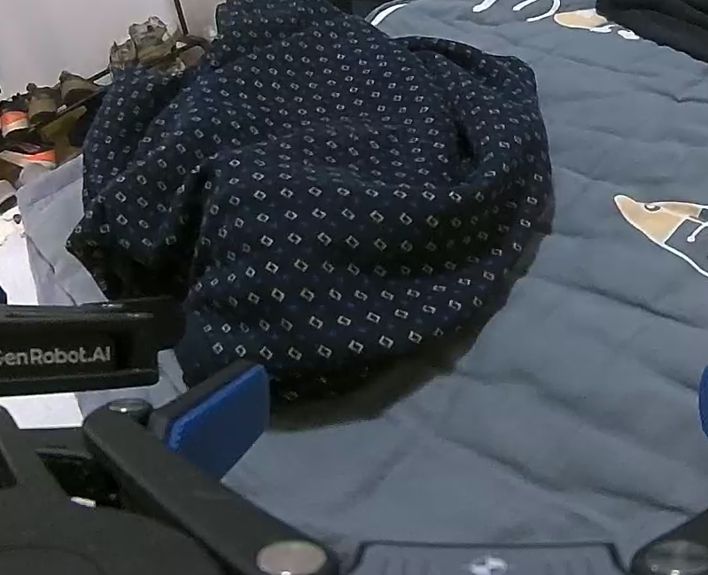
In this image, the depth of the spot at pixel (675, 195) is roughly 35cm.
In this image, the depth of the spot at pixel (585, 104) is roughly 46cm.
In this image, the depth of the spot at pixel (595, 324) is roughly 30cm.
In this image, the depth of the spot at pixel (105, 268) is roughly 36cm.
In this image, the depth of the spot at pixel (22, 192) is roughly 64cm.
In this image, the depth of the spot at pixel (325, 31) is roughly 45cm.
